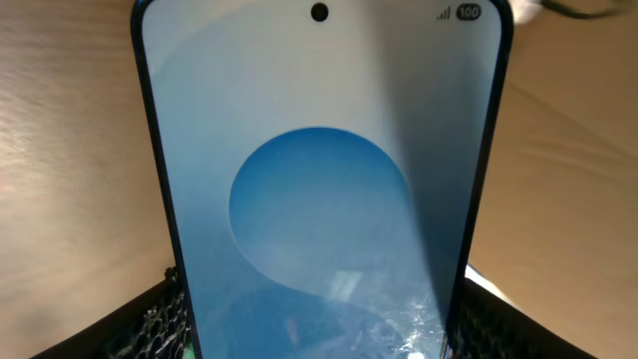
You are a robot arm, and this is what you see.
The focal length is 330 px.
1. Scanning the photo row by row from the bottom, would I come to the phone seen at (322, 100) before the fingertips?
no
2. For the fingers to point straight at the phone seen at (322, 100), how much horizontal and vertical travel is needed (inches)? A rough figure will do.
right by 0 inches / up by 2 inches
